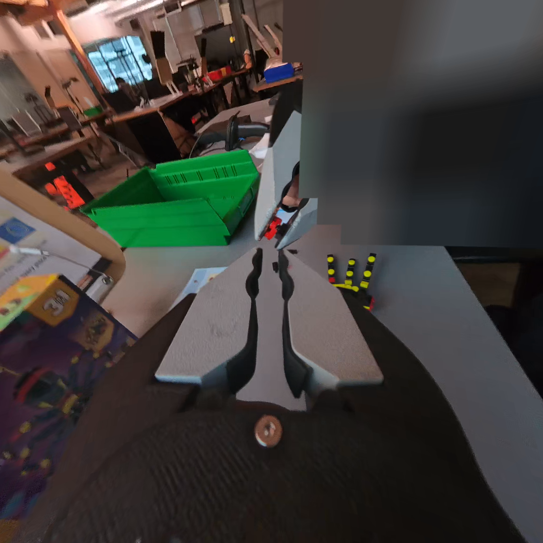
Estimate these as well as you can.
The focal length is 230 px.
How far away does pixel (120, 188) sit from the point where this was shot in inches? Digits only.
19.8

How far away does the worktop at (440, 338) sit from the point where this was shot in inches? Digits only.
8.9

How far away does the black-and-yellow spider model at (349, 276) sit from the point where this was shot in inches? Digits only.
11.6

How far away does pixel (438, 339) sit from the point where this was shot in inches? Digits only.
8.9

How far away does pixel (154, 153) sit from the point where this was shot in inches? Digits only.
29.8

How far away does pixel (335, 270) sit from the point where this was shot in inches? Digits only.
12.6

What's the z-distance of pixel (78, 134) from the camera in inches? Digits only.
176.6

